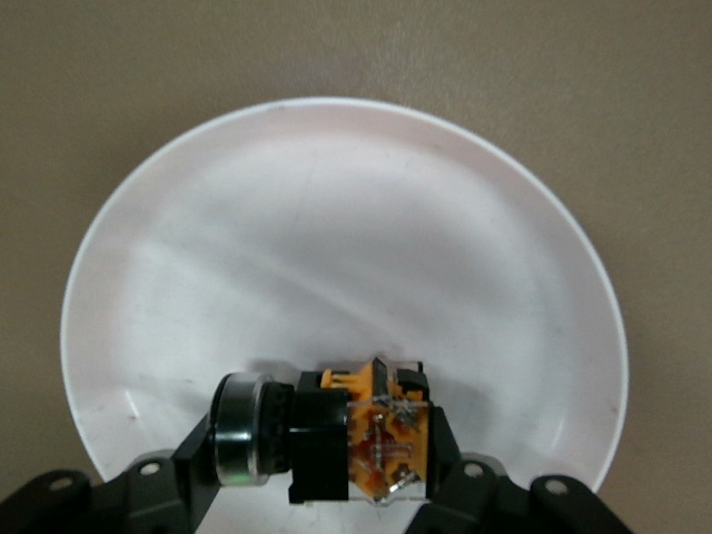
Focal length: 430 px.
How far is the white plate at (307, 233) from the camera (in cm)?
13.2
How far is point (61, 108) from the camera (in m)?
0.145
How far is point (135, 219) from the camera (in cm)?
13.9
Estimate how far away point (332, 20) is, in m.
0.131
